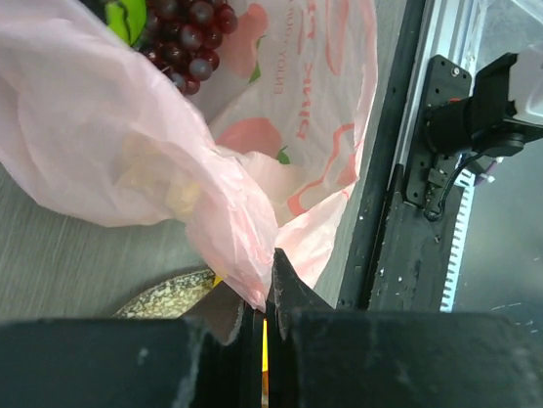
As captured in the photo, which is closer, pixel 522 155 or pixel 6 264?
pixel 6 264

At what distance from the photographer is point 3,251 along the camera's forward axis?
0.995 ft

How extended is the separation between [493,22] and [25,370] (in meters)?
0.68

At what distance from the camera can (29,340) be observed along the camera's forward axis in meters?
0.03

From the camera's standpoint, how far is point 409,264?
46.2 cm

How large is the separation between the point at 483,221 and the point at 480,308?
0.12m

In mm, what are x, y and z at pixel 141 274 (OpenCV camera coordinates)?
(-117, 63, 343)

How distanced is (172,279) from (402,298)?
0.28 metres

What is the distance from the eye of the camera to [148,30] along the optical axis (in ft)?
1.09

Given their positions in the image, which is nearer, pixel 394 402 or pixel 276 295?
pixel 394 402

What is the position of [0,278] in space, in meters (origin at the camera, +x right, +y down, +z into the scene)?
(-0.215, 0.059, 0.301)

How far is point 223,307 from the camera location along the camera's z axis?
3.33 inches

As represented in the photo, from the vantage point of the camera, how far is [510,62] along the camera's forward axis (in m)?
0.36

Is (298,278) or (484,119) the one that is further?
(484,119)

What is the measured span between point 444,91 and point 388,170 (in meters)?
0.13

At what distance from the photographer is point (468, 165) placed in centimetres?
51.3

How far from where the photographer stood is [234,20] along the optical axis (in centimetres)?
34.0

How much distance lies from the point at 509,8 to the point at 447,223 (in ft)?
1.14

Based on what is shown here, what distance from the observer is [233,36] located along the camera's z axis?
0.36 m

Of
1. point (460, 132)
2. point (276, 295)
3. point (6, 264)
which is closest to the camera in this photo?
point (276, 295)

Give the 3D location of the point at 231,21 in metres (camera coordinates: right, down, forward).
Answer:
(-0.035, -0.161, 0.338)

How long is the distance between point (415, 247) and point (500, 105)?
18.5cm

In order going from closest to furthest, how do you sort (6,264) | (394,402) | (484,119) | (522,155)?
(394,402) < (6,264) < (484,119) < (522,155)
